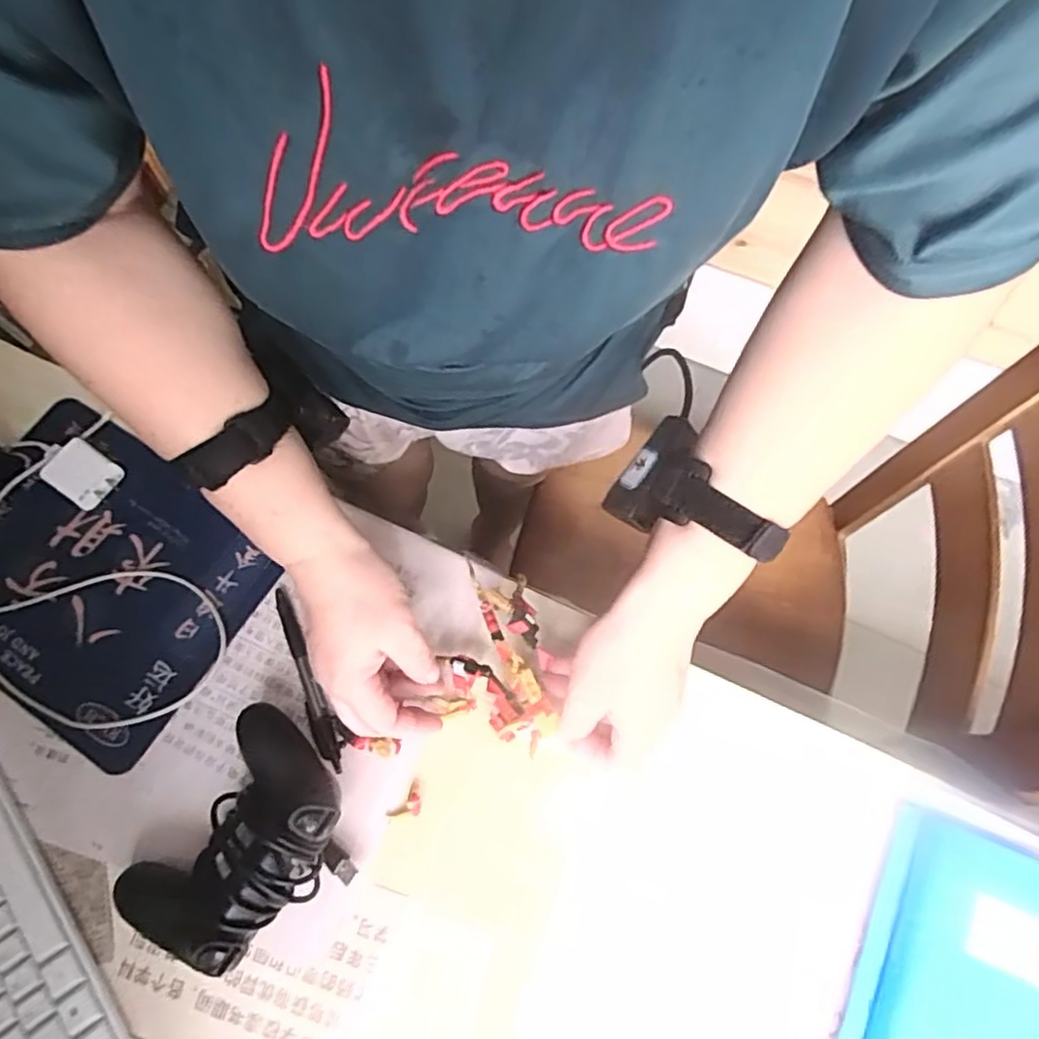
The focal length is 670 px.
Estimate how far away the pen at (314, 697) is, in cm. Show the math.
Edges: (275, 602), (341, 762)
Physical size across the view ~ 12.5 cm
Size in pixels = sqrt((341 - 275)**2 + (762 - 602)**2) = 173 px
Distance = focal length * physical size / size in pixels = 670 * 12.5 / 173 = 48.4 cm
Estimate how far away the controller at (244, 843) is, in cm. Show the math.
Edges: (315, 748), (162, 952)
Physical size across the view ~ 15.9 cm
Size in pixels = sqrt((315 - 162)**2 + (952 - 748)**2) = 255 px
Distance = focal length * physical size / size in pixels = 670 * 15.9 / 255 = 41.8 cm
